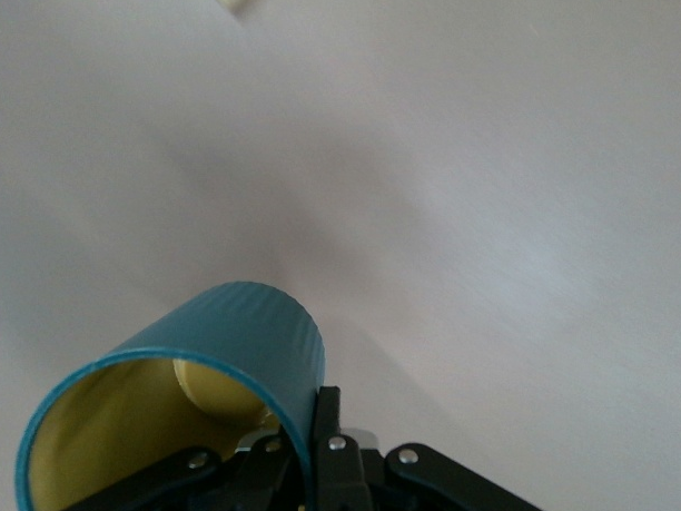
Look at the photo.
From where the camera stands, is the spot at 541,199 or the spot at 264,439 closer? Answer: the spot at 264,439
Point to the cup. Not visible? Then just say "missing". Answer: 207,385
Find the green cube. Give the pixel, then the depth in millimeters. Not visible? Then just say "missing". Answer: missing
